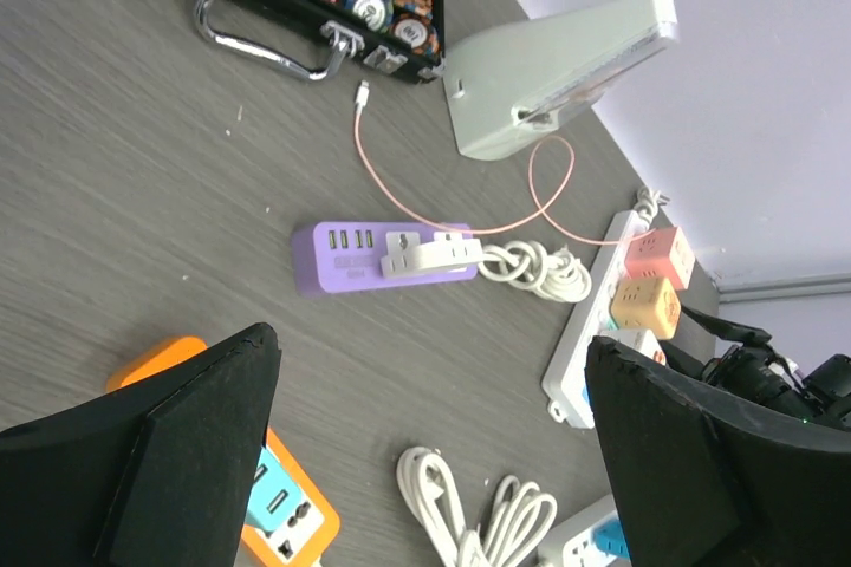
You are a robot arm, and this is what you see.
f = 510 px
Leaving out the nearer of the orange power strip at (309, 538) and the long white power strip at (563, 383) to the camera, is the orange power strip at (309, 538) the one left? no
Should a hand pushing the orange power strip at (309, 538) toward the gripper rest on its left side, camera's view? yes
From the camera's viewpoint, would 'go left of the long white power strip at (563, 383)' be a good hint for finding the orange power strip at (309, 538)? yes
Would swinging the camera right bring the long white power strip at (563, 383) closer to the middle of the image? yes
